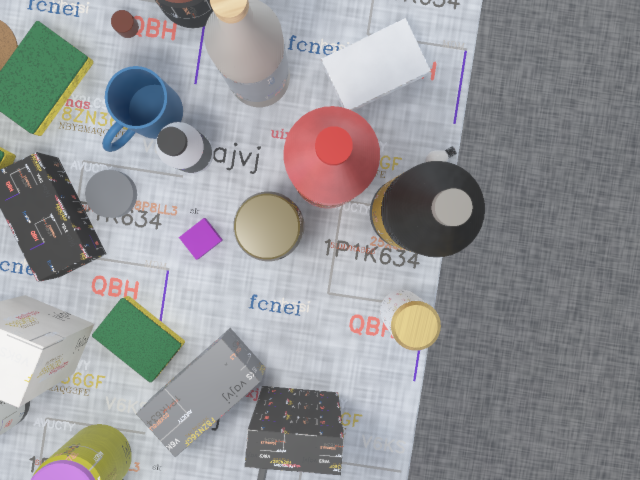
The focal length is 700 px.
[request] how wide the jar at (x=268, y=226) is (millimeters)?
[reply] 75 mm.
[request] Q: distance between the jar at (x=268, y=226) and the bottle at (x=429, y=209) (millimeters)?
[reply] 230 mm.
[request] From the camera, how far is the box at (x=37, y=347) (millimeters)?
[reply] 710 mm.
